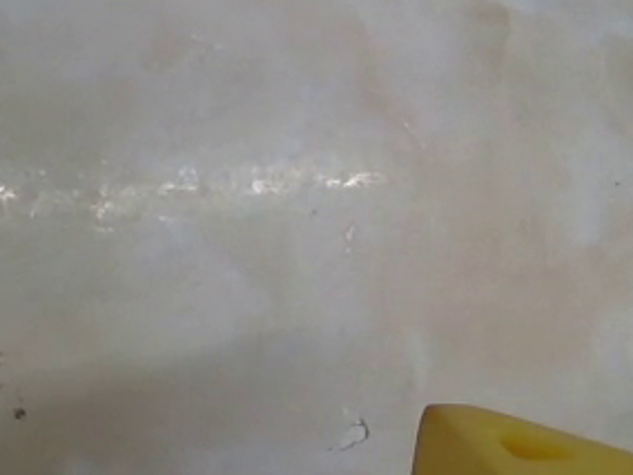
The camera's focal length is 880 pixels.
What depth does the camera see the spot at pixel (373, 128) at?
14.2 cm
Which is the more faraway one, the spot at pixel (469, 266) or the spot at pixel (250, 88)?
the spot at pixel (469, 266)
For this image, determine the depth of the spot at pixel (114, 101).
11.7 cm
